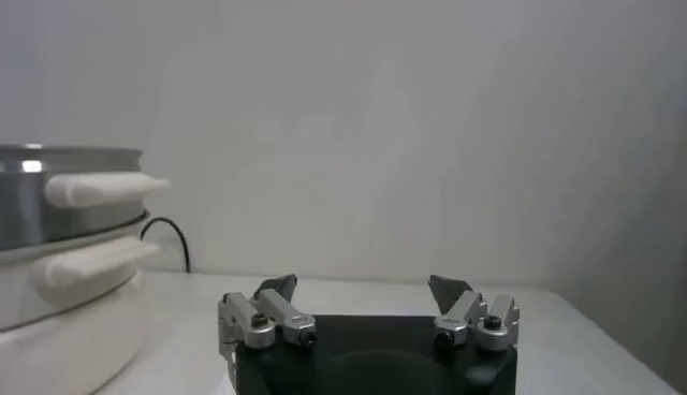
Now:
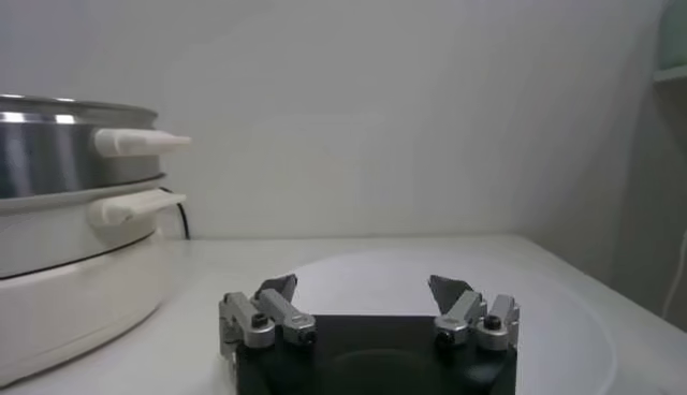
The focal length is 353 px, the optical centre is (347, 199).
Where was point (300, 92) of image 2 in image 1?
[309, 122]
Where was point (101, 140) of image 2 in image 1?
[52, 189]
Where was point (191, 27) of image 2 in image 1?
[201, 52]
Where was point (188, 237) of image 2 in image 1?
[188, 269]
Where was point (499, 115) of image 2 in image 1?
[530, 152]
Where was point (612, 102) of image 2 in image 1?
[668, 141]
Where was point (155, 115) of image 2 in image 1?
[138, 152]
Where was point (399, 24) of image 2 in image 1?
[419, 50]
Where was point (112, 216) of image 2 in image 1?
[57, 278]
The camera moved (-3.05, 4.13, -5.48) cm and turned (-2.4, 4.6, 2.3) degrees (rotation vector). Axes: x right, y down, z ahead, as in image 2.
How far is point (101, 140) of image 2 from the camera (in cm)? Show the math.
In image 1: (52, 189)
Lens distortion: small
Without the rotation = (52, 189) rotated by (2.4, -4.6, -2.3) degrees = (-1, 186)
Parallax in x = -1 - 101 = -102 px
Pixels from centre = -1 - 347 = -348 px
Depth = (focal length · move right - pixels from centre · move ahead) / parallax = (353 · (-3.05) - (-348) · (-5.48)) / (-102) = (-1076.65 - 1907.04) / (-102) = -2983.69 / (-102) = 29.3 cm
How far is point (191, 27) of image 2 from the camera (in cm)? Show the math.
In image 1: (201, 52)
Lens distortion: small
Without the rotation = (201, 52) rotated by (2.4, -4.6, -2.3) degrees = (157, 35)
Parallax in x = 157 - 191 = -34 px
Pixels from centre = 157 - 347 = -190 px
Depth = (focal length · move right - pixels from centre · move ahead) / parallax = (353 · (-3.05) - (-190) · (-5.48)) / (-34) = (-1076.65 - 1041.2) / (-34) = -2117.85 / (-34) = 62.3 cm
